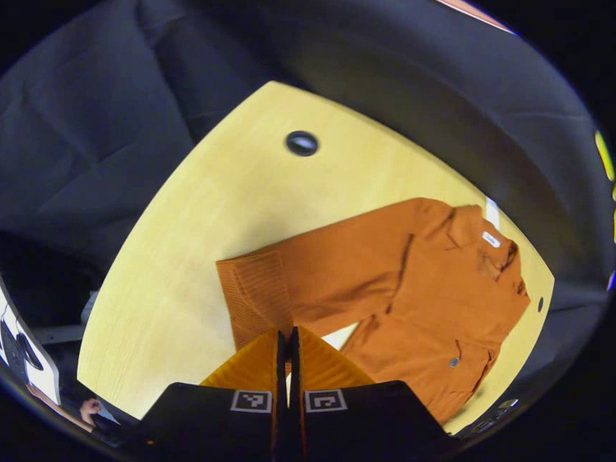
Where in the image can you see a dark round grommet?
[301,143]

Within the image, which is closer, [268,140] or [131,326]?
[131,326]

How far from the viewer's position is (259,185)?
0.292m

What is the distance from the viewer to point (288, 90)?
0.350 meters

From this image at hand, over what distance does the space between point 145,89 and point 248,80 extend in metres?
0.219

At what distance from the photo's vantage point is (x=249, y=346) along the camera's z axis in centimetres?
11.1

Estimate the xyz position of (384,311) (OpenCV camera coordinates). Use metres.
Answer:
(0.104, 0.121, 0.275)

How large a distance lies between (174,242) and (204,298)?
0.088m

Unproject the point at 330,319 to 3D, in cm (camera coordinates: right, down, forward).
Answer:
(2.9, 12.3, 26.0)

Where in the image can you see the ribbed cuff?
(253, 299)

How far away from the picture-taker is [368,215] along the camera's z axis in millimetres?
302

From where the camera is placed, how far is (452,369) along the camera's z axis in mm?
261

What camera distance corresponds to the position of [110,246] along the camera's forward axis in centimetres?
71.6

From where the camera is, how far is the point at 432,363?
0.860ft

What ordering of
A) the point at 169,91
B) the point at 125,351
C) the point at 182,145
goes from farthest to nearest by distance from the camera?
the point at 182,145 → the point at 169,91 → the point at 125,351

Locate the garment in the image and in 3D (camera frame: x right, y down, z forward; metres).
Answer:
(442, 287), at (0.207, 0.096, 0.296)

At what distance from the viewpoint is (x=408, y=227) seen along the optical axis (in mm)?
307

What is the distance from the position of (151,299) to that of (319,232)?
239mm

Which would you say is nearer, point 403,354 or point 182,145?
point 403,354

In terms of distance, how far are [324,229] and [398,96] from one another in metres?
0.257
